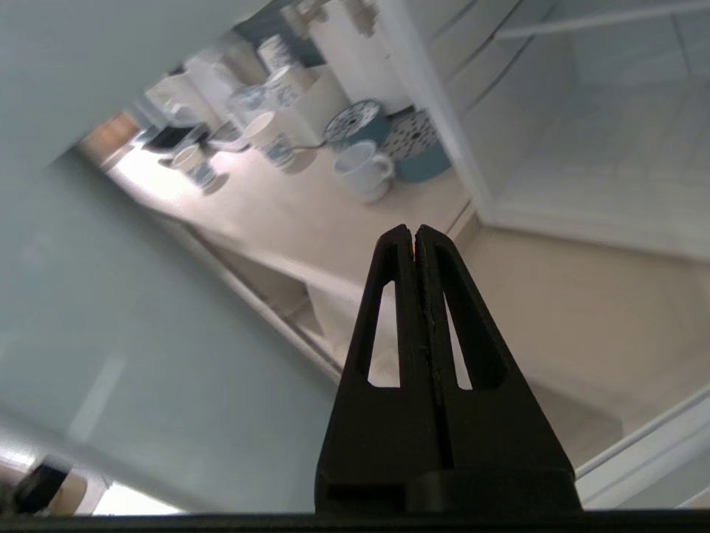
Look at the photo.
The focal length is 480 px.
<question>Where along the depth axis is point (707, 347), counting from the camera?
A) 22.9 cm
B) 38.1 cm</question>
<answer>B</answer>
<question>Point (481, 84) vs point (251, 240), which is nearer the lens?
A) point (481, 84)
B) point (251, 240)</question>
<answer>A</answer>
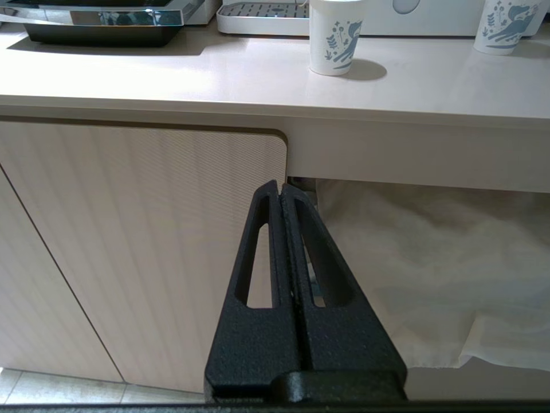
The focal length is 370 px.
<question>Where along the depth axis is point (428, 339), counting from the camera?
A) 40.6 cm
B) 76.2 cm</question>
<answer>B</answer>
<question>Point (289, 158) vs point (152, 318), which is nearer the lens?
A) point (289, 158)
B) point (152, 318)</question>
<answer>A</answer>
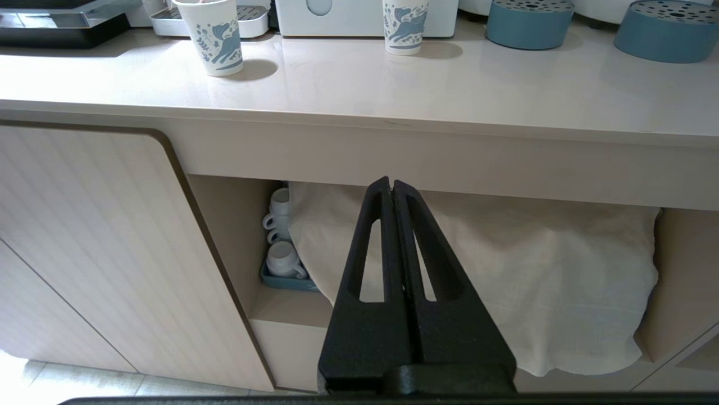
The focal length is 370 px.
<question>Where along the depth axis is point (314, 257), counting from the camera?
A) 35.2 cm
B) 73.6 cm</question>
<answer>B</answer>
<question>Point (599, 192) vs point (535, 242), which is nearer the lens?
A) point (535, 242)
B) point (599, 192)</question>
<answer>B</answer>
